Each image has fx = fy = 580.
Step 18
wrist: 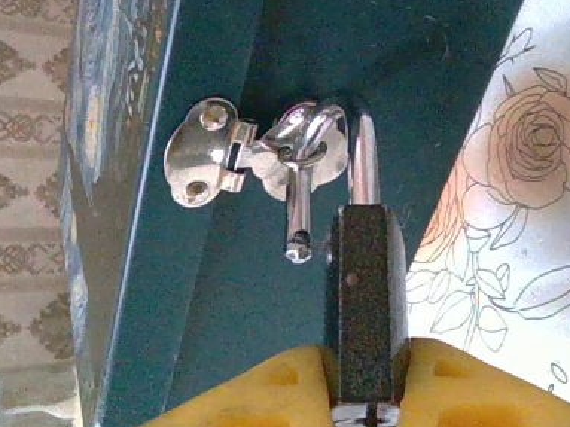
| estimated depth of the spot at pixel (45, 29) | 0.681 m |
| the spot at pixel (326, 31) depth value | 0.105 m |
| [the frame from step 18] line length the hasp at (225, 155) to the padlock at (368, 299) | 0.038 m |
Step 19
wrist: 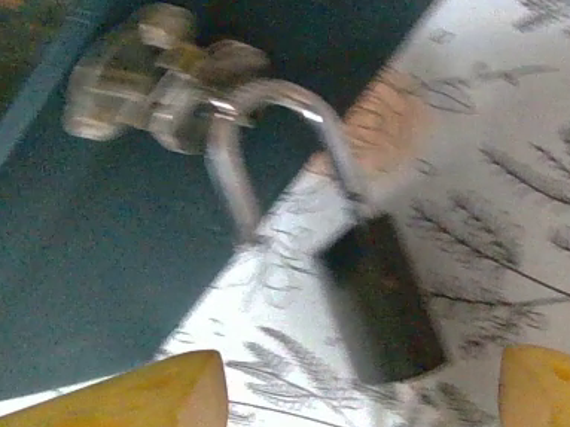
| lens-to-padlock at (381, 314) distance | 0.102 m |
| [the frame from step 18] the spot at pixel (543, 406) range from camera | 0.070 m |
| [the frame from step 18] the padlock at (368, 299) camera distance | 0.090 m |
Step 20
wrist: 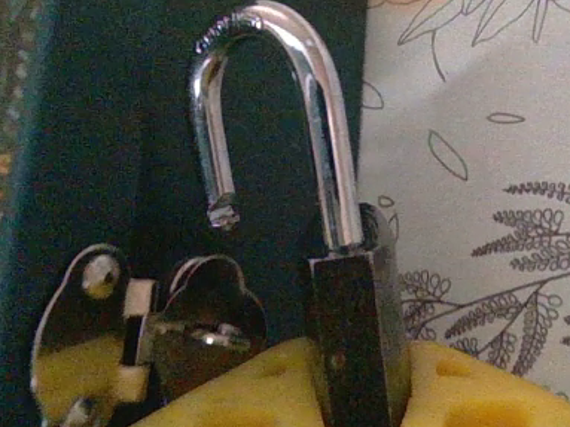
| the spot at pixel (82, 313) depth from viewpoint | 0.072 m |
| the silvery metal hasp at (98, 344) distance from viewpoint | 0.074 m |
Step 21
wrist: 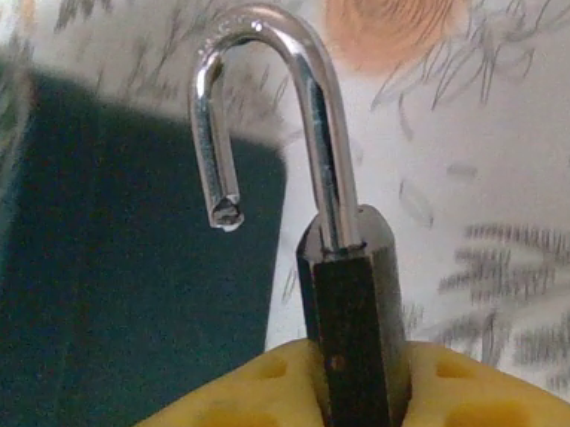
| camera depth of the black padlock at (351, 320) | 0.077 m |
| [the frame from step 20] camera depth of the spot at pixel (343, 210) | 0.073 m |
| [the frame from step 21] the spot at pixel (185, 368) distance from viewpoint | 0.142 m |
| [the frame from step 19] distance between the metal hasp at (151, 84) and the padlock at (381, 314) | 0.054 m |
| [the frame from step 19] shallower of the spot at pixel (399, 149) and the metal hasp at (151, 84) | The metal hasp at (151, 84) |
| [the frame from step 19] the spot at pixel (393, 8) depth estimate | 0.115 m |
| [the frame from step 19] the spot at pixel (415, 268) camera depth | 0.125 m |
